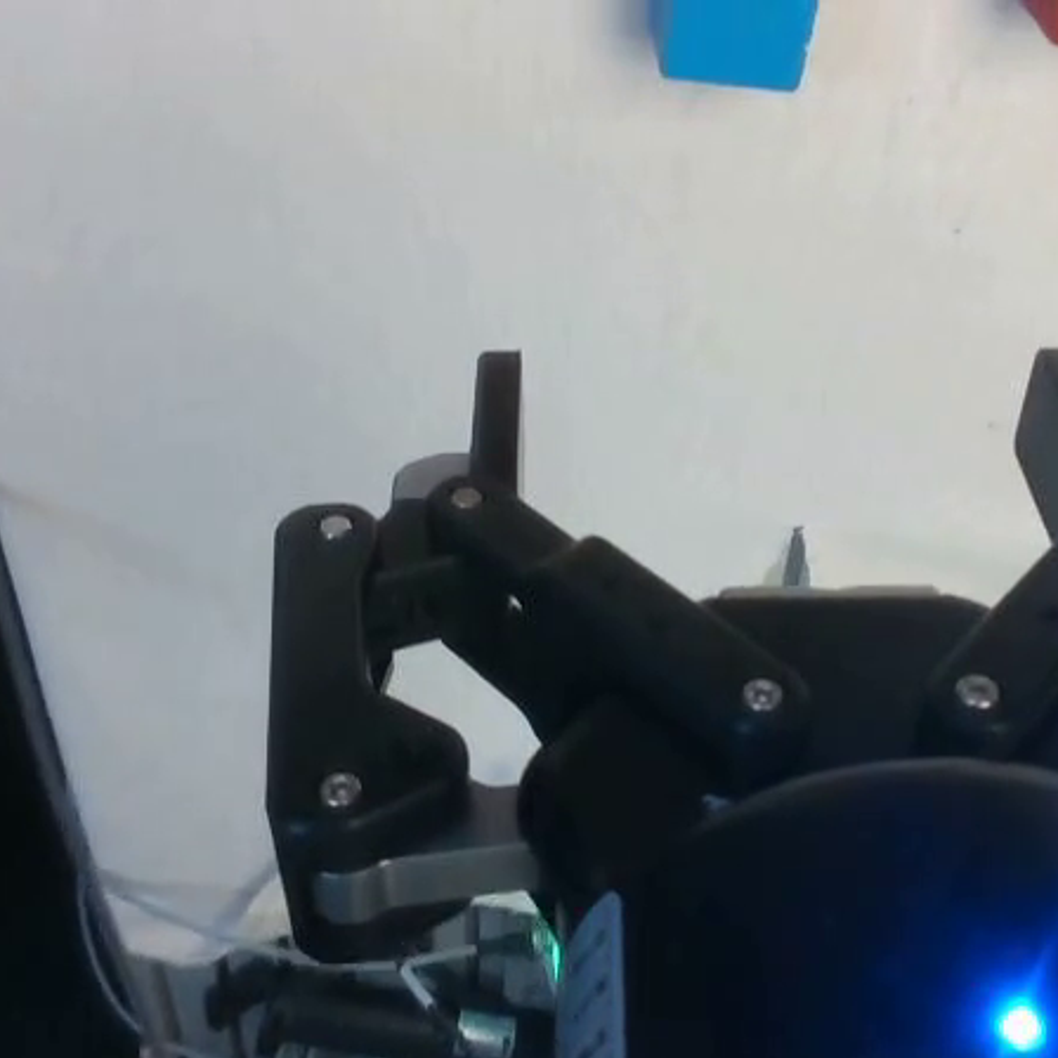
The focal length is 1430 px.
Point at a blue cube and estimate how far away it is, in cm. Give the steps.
Location: (712, 41)
Endpoints: (657, 44), (806, 44)
Size in the image = 806 − 657 = 149 px
Actual size ≈ 5.0 cm
Distance from the camera = focal length × actual size / size in the image = 1430 × 5.0 / 149 = 48.0 cm
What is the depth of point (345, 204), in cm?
57.5
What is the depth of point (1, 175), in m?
0.562
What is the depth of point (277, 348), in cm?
61.8
